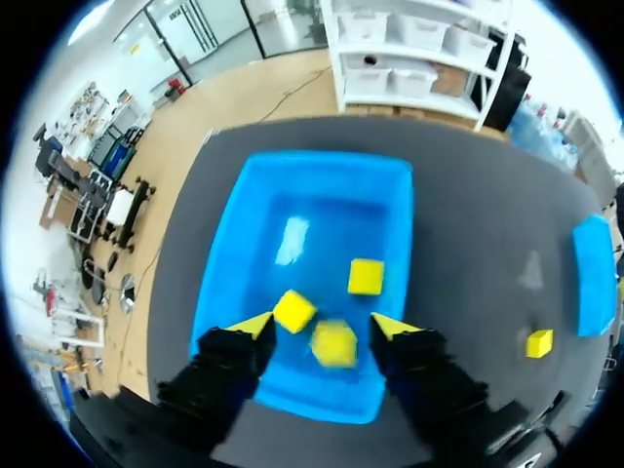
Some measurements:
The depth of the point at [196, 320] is 151 mm.
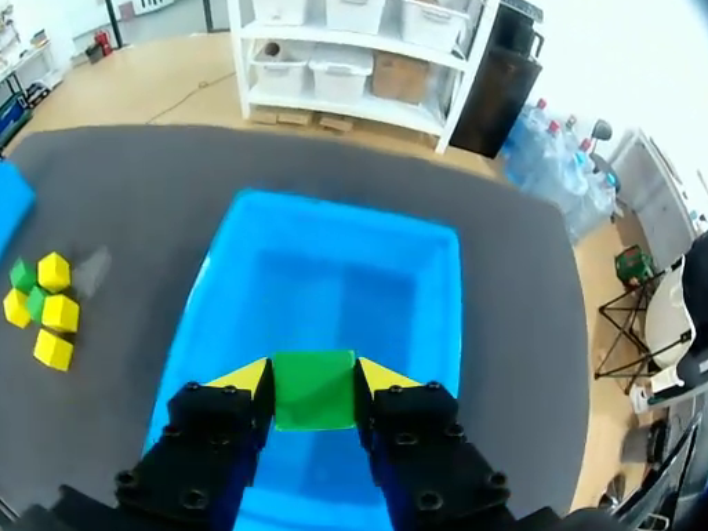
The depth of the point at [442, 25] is 858 mm.
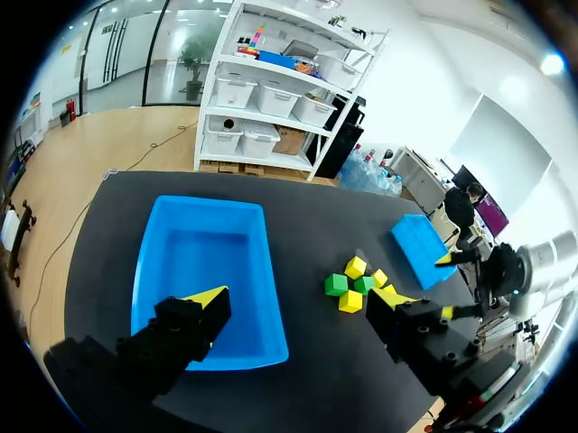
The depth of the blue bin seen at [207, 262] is 268 mm.
